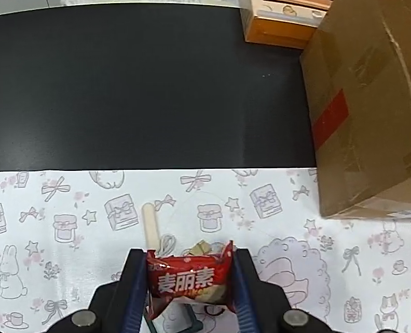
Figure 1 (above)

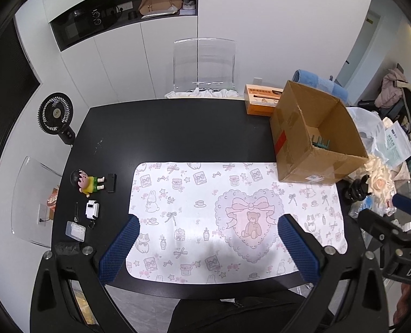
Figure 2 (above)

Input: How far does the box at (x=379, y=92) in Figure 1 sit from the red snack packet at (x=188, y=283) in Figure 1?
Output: 297 mm
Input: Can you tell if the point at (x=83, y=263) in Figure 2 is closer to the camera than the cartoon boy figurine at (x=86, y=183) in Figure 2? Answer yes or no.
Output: yes
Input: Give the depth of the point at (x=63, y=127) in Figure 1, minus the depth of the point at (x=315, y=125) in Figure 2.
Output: -215 mm
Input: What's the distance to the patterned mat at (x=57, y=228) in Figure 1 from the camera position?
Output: 370 mm
